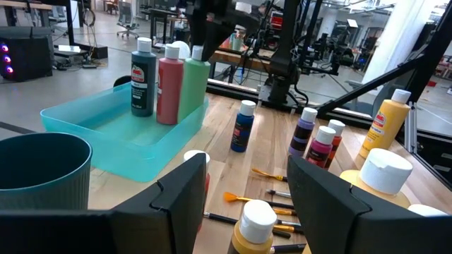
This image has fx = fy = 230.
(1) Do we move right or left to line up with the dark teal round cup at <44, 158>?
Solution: left
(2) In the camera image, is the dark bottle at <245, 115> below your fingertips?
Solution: nope
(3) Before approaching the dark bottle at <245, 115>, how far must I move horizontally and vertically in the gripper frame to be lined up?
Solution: 2.2 cm to the right, 6.7 cm down
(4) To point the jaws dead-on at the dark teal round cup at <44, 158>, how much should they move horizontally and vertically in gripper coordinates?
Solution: 18.6 cm to the left, 4.6 cm down
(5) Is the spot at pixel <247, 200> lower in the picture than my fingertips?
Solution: yep
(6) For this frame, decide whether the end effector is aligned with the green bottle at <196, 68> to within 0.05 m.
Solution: nope
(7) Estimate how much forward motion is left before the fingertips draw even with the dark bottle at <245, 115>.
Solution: 31.6 cm
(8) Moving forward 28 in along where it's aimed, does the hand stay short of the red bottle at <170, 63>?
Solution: nope
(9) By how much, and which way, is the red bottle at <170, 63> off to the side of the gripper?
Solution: 12.4 cm to the left
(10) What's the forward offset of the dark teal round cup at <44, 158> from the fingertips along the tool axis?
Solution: 9.8 cm
